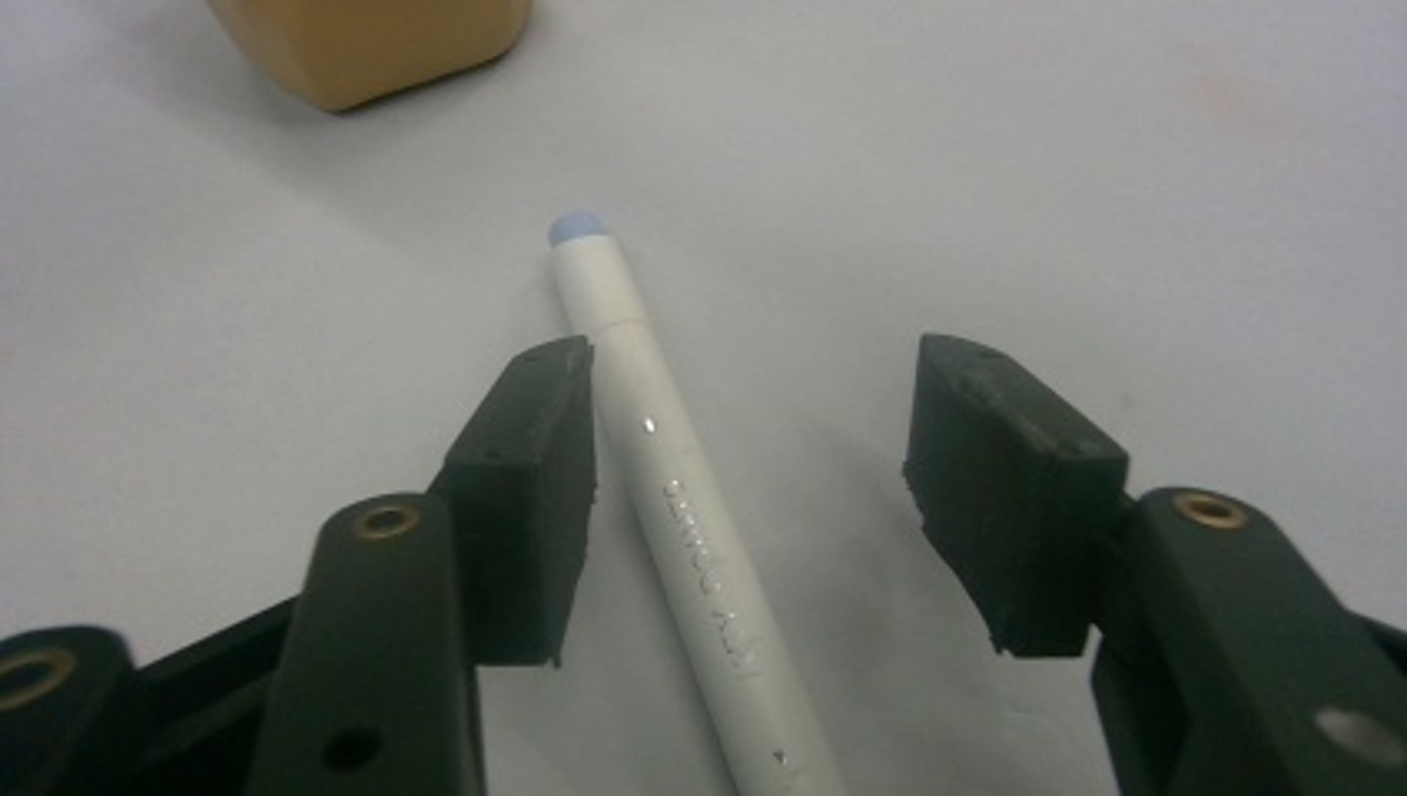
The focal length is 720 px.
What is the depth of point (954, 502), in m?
0.087
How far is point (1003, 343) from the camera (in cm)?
12.8
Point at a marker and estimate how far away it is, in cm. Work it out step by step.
Location: (681, 512)
Edges: (645, 531), (722, 499)
Size in the image = √((722 - 645)² + (531 - 499)²) = 83 px
Real size ≈ 1.2 cm
Distance = focal length · real size / size in the image = 720 · 1.2 / 83 = 10.4 cm
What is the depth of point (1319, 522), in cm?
11.1
